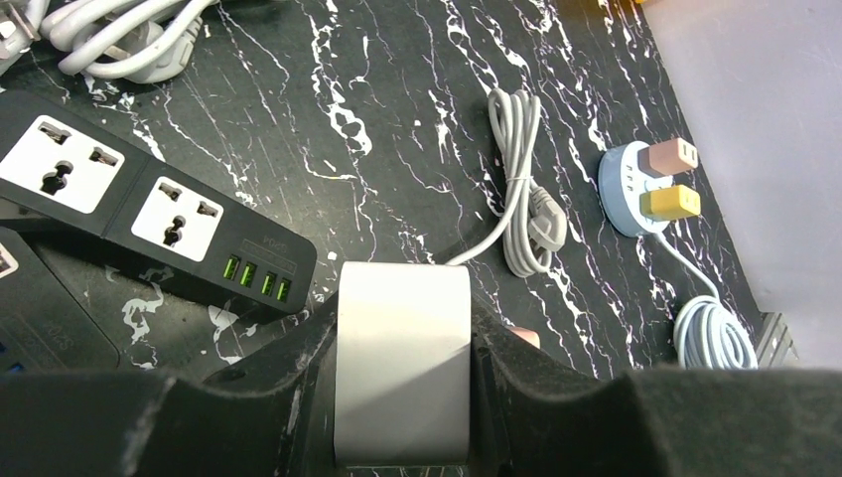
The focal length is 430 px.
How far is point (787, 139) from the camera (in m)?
0.602
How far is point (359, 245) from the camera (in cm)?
31.2
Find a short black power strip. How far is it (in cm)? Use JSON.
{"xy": [82, 183], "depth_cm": 18.4}
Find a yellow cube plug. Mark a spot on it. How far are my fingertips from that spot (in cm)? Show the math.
Where the fingertips would meet: at (406, 294), depth ≈ 14.9 cm
Yellow cube plug: at (667, 204), depth ≈ 45.2 cm
Forward = object depth - fingertip depth = 45.2 - 14.9 = 30.3 cm
Right of the fingertips ≈ 27.2 cm
Down from the fingertips ≈ -5.8 cm
Distance = √(forward² + right² + down²) = √(30.3² + 27.2² + (-5.8)²) = 41.1 cm
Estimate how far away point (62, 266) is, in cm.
21.7
